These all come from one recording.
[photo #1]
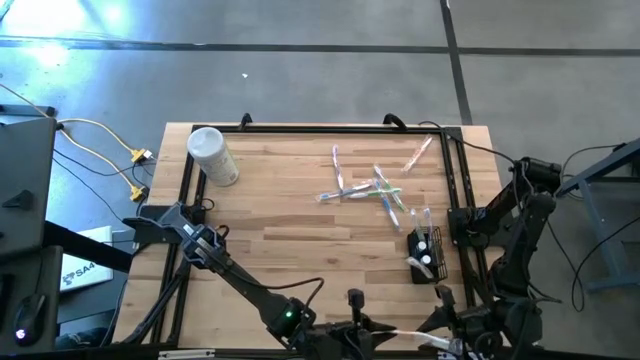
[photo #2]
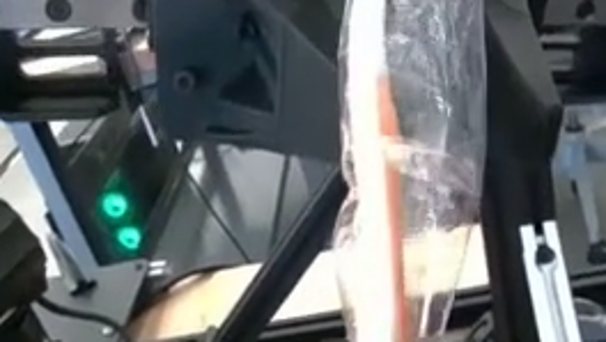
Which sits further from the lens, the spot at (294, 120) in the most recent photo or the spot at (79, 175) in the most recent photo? the spot at (79, 175) in the most recent photo
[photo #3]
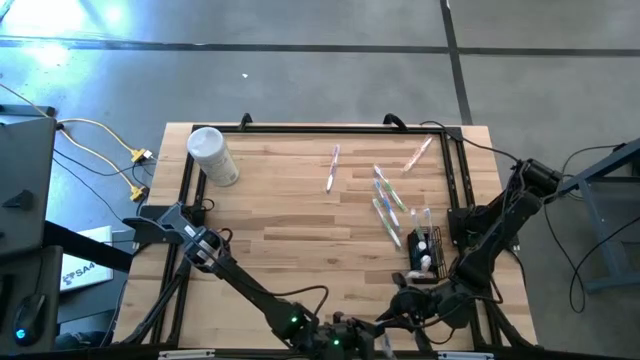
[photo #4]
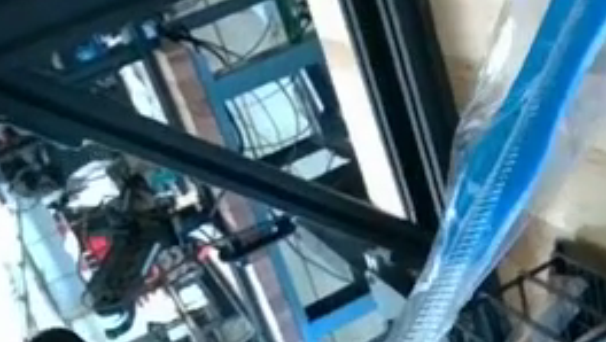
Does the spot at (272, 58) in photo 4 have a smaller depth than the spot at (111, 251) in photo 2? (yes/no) yes
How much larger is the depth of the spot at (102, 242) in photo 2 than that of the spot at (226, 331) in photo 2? about 126.4 centimeters
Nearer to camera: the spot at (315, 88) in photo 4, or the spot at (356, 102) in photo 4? the spot at (356, 102) in photo 4
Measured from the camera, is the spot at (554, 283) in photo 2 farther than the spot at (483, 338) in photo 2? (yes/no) no
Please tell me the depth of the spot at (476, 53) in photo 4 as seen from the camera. about 38.7 centimeters
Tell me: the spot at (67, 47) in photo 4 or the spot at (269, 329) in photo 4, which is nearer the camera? the spot at (67, 47) in photo 4
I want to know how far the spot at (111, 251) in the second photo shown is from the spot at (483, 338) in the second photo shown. about 141.2 centimeters
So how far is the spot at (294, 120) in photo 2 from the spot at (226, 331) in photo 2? about 31.0 centimeters
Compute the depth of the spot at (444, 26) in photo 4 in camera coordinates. about 40.4 centimeters
